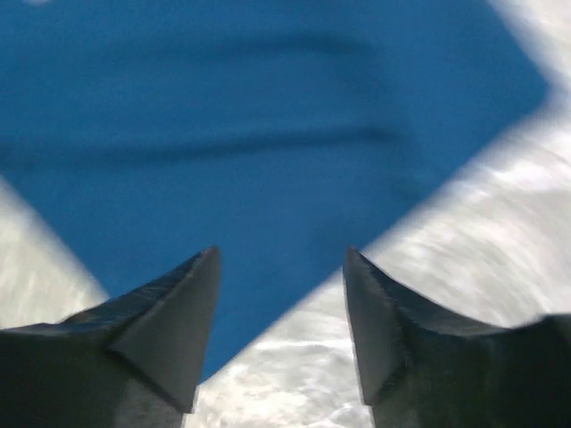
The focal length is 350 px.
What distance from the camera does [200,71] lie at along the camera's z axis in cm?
21.6

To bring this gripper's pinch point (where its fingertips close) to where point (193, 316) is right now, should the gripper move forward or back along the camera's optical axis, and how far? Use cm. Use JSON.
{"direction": "back", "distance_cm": 4.0}

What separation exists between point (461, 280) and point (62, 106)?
0.943ft

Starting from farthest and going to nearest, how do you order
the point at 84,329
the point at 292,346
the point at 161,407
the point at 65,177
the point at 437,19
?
1. the point at 292,346
2. the point at 65,177
3. the point at 437,19
4. the point at 161,407
5. the point at 84,329

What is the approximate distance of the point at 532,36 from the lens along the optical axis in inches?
8.42

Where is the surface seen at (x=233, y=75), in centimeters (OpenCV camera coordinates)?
(-3.7, -8.5, 21.6)

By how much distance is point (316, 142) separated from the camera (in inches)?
8.81

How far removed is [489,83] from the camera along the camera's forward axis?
0.693 ft

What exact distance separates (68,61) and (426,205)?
0.246 m

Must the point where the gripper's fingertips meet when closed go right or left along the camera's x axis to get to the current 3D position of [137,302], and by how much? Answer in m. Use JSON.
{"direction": "left", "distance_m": 0.033}

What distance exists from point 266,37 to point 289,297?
6.73 inches

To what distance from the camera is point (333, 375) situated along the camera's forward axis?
0.872 feet

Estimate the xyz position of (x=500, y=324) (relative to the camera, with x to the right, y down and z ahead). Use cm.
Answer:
(15.2, 8.2, 25.5)

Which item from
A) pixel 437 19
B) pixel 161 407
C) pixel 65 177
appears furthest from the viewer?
pixel 65 177

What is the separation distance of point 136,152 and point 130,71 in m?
0.049

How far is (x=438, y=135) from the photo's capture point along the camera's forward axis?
0.221m

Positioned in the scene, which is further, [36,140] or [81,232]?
[81,232]

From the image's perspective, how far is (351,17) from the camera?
200mm

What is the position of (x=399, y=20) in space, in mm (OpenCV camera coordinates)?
(60, -108, 196)

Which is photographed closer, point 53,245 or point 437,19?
point 437,19

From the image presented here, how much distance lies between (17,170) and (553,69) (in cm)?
34.8

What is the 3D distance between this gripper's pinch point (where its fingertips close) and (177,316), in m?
0.060

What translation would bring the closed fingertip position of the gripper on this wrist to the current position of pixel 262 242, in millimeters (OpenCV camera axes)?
(-15, 2, 91)

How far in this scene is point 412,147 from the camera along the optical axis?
225 mm

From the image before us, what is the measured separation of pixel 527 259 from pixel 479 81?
12.9 cm

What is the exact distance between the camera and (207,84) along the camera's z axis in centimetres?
21.7
